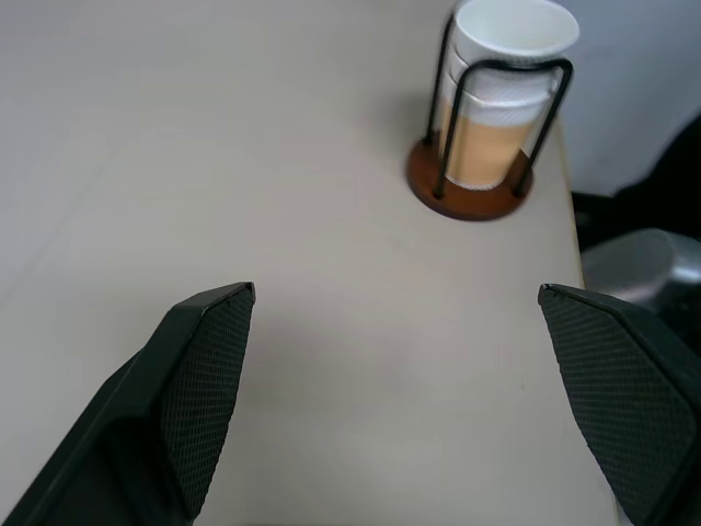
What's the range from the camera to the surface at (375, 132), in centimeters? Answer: Around 39.7 cm.
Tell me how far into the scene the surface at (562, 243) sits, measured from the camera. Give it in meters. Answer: Around 0.335 m.
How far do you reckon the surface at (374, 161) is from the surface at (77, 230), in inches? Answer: Around 9.9 in.
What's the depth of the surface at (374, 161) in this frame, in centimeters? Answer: Around 37.9 cm.
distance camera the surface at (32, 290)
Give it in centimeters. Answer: Around 31.4 cm.
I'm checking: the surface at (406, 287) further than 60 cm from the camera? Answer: No.
